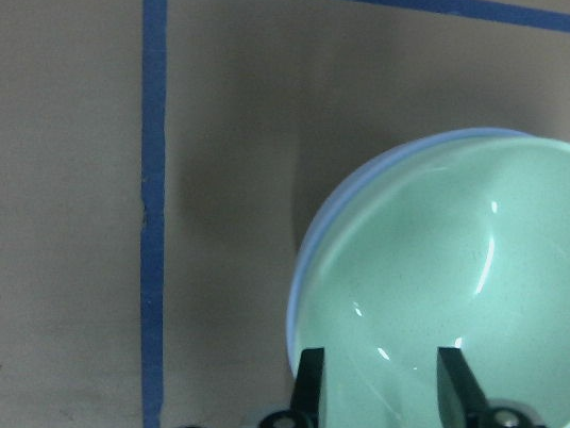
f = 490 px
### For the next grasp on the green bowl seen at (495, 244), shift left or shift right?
Right.

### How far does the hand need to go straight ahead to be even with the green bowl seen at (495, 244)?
About 10.6 cm.

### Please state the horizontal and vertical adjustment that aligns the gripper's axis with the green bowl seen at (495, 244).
6.7 cm to the right, then 2.3 cm up.

